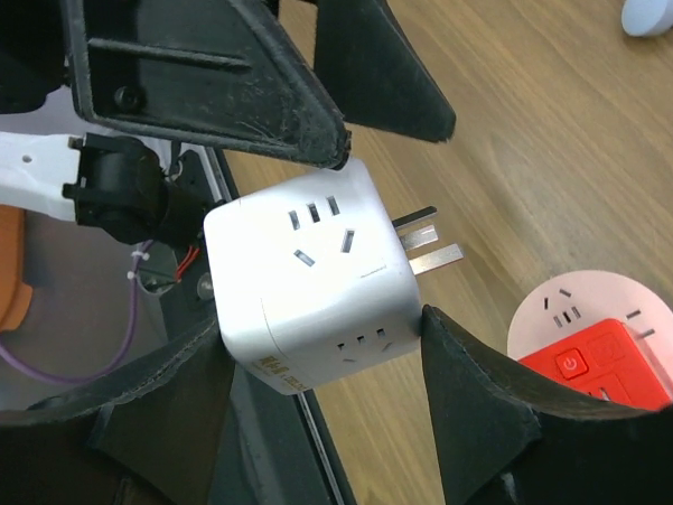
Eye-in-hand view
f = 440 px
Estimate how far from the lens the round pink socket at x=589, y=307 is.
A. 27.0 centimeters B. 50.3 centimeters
A.
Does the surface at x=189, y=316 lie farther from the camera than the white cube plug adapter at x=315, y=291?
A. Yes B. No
A.
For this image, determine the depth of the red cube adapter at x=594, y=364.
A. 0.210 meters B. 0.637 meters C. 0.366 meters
A.
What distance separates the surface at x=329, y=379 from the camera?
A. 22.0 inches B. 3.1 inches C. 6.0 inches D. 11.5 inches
C.
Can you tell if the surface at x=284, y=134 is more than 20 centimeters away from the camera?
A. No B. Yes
A.
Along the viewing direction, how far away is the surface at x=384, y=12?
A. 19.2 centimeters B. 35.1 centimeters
A.
